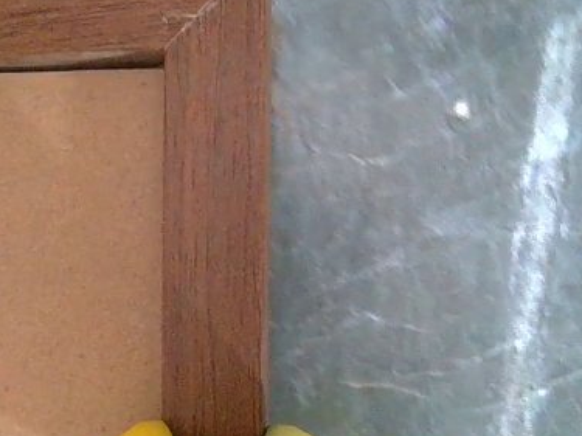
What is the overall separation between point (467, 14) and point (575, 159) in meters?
0.032

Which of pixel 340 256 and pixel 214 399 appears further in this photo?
pixel 340 256

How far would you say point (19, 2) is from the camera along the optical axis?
0.097 m

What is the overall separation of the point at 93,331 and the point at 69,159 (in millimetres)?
31

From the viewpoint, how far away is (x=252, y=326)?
9.3 centimetres

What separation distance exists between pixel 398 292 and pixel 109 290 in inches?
2.05

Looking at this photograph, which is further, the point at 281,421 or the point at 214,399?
the point at 281,421

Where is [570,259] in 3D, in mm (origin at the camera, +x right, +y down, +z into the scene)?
(49, 8, 115)

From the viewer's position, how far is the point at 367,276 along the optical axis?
4.50 inches

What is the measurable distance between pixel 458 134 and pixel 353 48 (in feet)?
0.082

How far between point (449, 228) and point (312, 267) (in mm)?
26

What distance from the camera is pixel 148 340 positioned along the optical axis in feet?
0.336

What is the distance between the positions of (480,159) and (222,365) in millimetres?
60

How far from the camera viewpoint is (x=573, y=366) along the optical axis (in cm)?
11.3

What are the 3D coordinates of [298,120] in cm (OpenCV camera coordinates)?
(0.1, -1.8, 11.6)

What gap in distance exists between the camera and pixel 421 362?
113 mm

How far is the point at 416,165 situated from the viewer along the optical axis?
0.379ft

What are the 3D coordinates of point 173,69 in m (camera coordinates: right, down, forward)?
(-0.019, -0.024, 0.096)

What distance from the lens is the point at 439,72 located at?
0.382 feet

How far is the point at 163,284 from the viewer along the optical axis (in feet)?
0.311

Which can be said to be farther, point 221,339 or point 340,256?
point 340,256
